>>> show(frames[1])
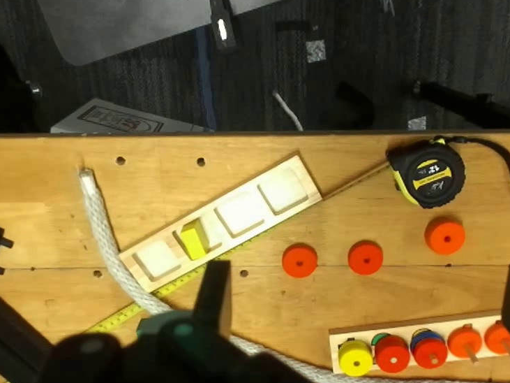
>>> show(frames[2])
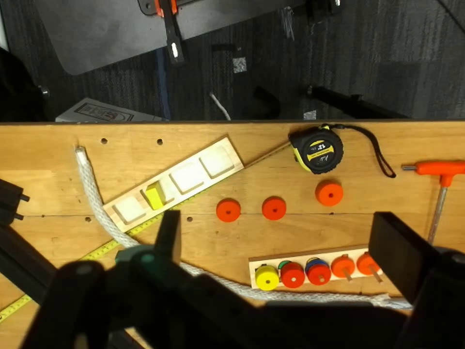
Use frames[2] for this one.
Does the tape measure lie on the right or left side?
Right.
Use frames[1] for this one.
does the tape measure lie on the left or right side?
Right.
